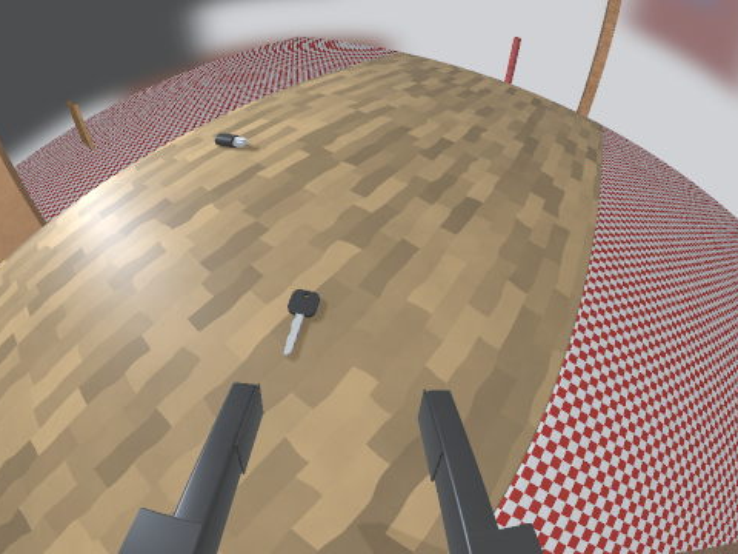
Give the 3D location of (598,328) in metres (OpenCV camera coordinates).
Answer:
(1.106, 0.242, 1.362)

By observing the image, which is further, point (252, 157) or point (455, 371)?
point (252, 157)

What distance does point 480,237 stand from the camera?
296 millimetres

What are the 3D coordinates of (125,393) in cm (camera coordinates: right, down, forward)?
(-16.3, 8.0, 17.8)

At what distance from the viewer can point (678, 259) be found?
69.53 inches

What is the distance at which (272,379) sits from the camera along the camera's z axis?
200 mm

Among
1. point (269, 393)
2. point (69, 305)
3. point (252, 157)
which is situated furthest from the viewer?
point (252, 157)

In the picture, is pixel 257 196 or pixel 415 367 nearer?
pixel 415 367

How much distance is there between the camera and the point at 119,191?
0.318 meters

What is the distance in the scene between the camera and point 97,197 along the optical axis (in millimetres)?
311

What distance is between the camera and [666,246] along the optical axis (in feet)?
6.014

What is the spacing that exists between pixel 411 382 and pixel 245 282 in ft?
0.466

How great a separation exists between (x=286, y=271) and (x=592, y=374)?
1.470 meters

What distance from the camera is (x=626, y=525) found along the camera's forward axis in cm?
78.7

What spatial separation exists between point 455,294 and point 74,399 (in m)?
0.298

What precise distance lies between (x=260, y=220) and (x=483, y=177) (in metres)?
0.247

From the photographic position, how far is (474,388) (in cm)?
20.5
